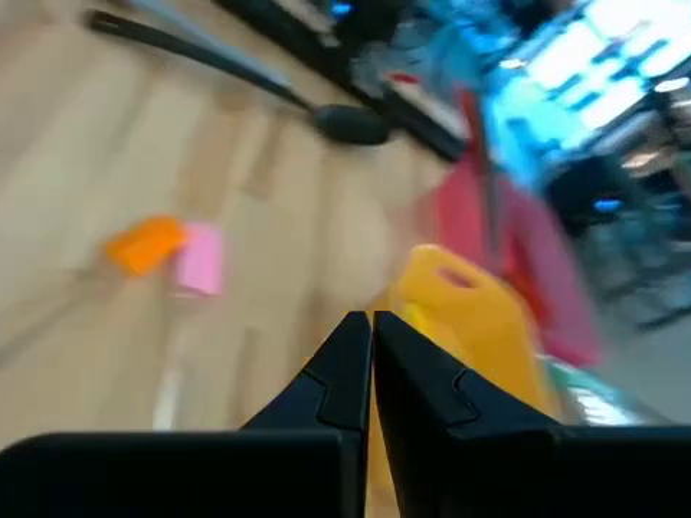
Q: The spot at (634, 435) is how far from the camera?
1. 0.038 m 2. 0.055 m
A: 1
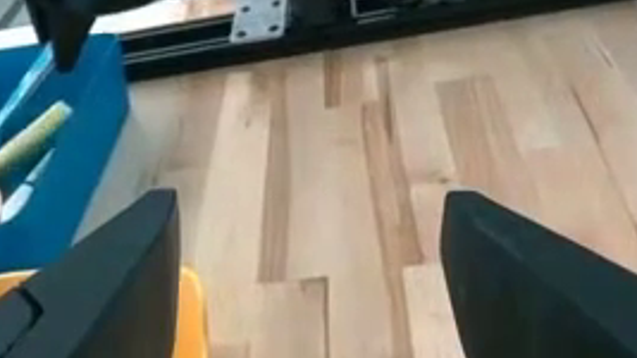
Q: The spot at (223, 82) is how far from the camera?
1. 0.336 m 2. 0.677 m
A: 2
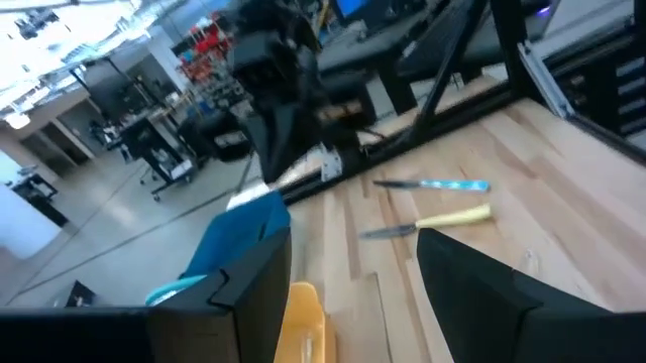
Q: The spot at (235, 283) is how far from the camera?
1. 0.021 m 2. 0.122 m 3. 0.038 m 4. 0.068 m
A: 4
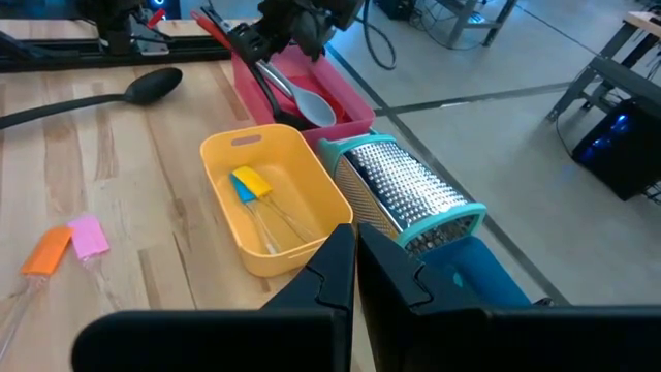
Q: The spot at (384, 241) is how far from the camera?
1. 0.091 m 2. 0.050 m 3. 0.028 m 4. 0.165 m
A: 1
